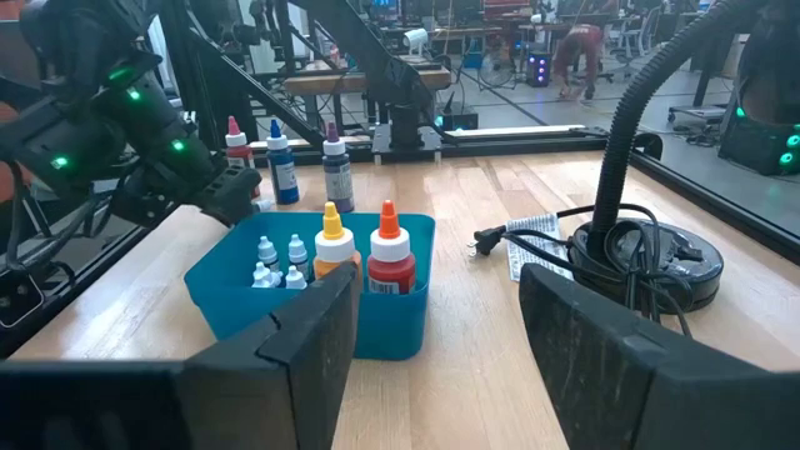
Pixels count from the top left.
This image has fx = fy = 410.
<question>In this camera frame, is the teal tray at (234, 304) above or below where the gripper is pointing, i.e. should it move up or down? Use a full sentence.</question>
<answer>In the gripper's camera frame, the direction toward the teal tray at (234, 304) is down.</answer>
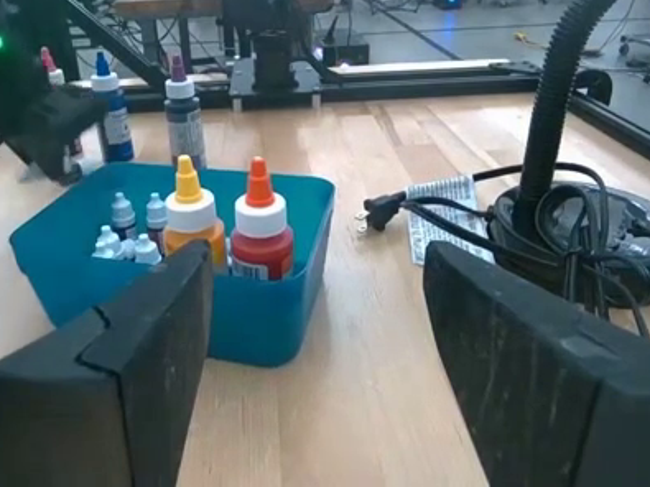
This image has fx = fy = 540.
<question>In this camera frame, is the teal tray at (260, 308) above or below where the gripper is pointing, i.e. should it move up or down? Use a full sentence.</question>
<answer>In the gripper's camera frame, the direction toward the teal tray at (260, 308) is down.</answer>
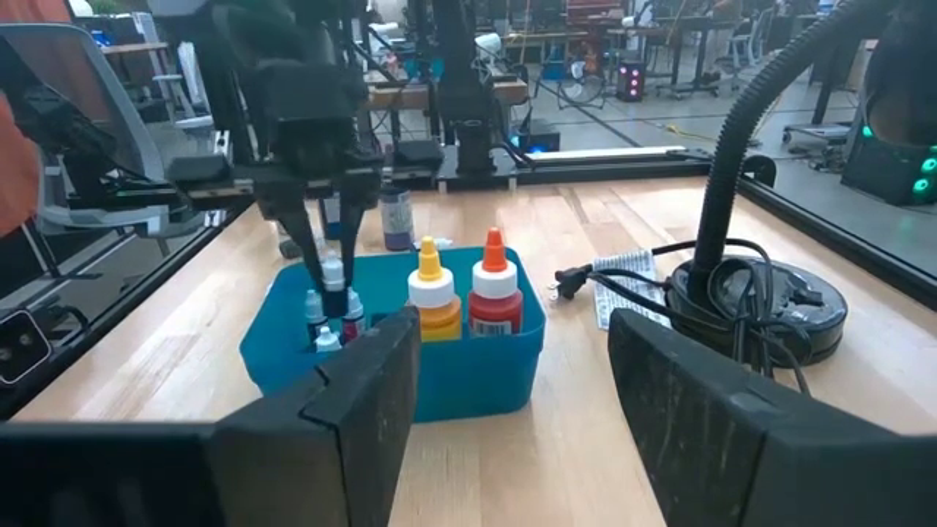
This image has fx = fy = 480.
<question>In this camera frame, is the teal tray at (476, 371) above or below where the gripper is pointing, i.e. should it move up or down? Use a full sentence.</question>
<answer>In the gripper's camera frame, the direction toward the teal tray at (476, 371) is down.</answer>
